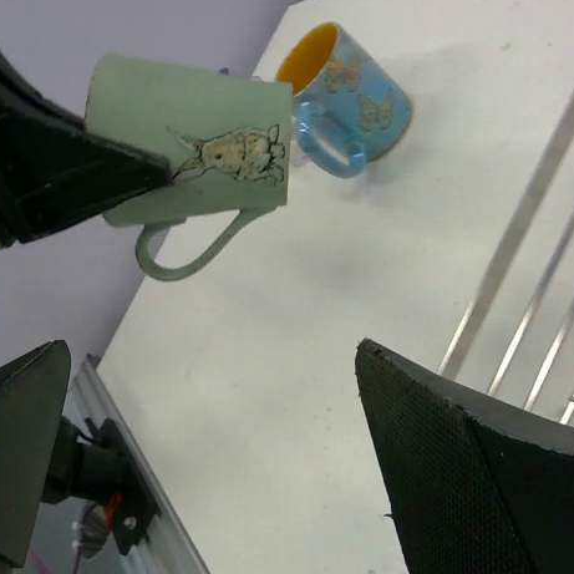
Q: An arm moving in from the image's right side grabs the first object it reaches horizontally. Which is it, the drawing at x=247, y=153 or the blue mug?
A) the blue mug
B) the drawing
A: A) the blue mug
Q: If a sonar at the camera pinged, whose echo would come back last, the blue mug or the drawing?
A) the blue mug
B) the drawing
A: A) the blue mug
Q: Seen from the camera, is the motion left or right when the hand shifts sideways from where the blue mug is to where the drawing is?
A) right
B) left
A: B) left
